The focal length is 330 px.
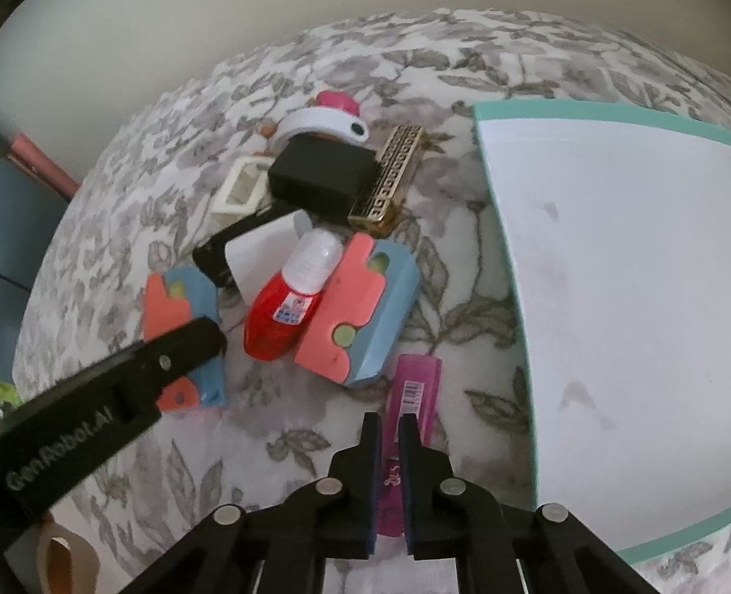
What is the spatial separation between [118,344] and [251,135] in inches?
8.80

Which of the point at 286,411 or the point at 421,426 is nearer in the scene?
the point at 421,426

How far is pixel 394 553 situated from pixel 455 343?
0.10 metres

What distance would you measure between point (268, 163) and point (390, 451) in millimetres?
193

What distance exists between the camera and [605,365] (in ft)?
0.38

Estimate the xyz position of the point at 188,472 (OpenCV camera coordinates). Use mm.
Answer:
(-111, 103, 160)

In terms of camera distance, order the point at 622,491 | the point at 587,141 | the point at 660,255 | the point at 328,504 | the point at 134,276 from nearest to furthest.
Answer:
1. the point at 328,504
2. the point at 622,491
3. the point at 660,255
4. the point at 587,141
5. the point at 134,276

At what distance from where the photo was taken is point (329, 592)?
0.11 meters

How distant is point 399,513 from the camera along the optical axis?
113 mm

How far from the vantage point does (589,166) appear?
0.504 ft

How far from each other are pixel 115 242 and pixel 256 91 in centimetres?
23.8

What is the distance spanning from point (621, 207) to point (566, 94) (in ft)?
0.39

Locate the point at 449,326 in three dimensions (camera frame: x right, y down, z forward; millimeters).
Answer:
(39, 13, 148)

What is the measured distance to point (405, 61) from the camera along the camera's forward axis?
24.9 cm

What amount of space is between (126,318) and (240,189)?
15.9cm

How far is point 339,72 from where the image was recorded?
275 millimetres

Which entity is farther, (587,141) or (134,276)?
(134,276)

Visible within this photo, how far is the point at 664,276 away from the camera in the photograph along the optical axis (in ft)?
0.38

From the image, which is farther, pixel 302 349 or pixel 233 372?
pixel 233 372

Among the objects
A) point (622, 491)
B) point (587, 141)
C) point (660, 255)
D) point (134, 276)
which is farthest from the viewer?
point (134, 276)

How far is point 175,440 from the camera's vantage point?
17.1 cm

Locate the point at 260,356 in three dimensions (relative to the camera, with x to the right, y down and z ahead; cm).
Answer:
(-5.3, 2.9, 15.9)

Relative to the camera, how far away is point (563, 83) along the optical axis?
190 millimetres
